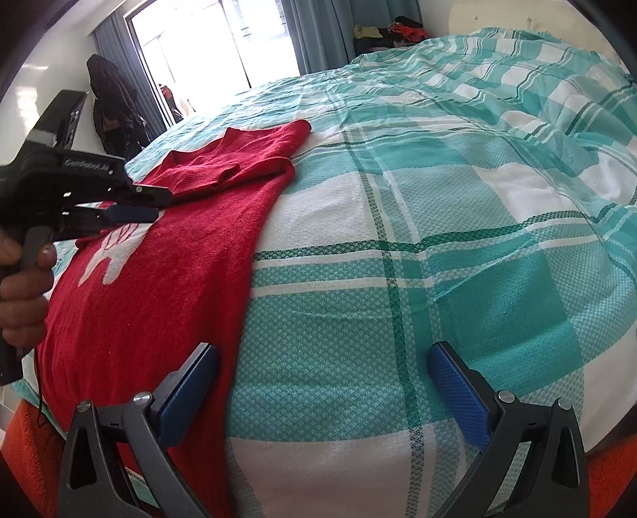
**i need the depth for the spot at [526, 240]
a) 0.066 metres
b) 0.105 metres
c) 0.042 metres
d) 0.026 metres**
b) 0.105 metres

**please estimate depth for the bed at pixel [457, 207]
a) 0.135 metres
b) 0.093 metres
c) 0.196 metres**
a) 0.135 metres

**Camera-to-spot at [221, 461] range?
a) 0.155 metres
b) 0.039 metres
c) 0.020 metres
d) 0.078 metres**
d) 0.078 metres

**Say the depth of the spot at [527, 235].
a) 0.107 metres
b) 0.235 metres**
a) 0.107 metres

**please estimate depth for the spot at [322, 239]
a) 0.475 metres
b) 0.139 metres
c) 0.877 metres
d) 0.257 metres**
b) 0.139 metres

**Which has the larger distance to the camera, the spot at [285, 211] or the spot at [207, 116]?
a) the spot at [207, 116]
b) the spot at [285, 211]**
a) the spot at [207, 116]

